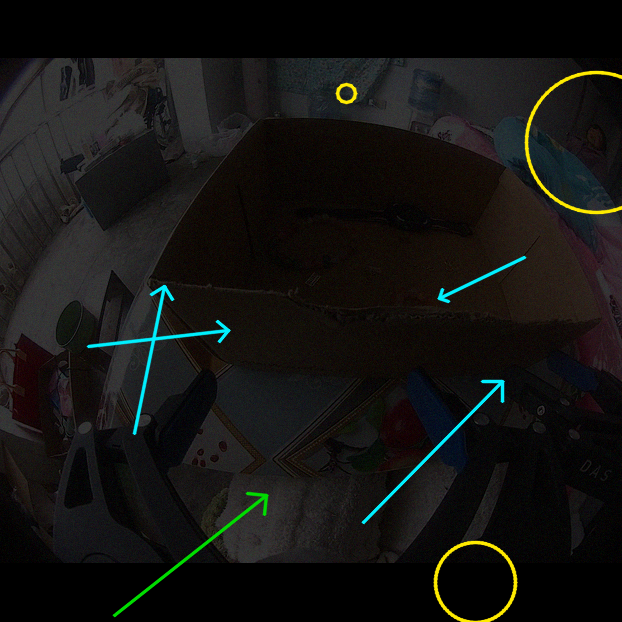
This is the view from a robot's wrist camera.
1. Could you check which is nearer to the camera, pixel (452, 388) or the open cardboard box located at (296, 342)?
open cardboard box located at (296, 342)
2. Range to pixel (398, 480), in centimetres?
18.9
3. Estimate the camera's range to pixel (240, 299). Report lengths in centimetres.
8.2
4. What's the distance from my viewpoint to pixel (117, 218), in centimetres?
101.7
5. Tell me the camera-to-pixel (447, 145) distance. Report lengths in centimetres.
19.1
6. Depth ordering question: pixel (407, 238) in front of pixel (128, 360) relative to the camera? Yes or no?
no
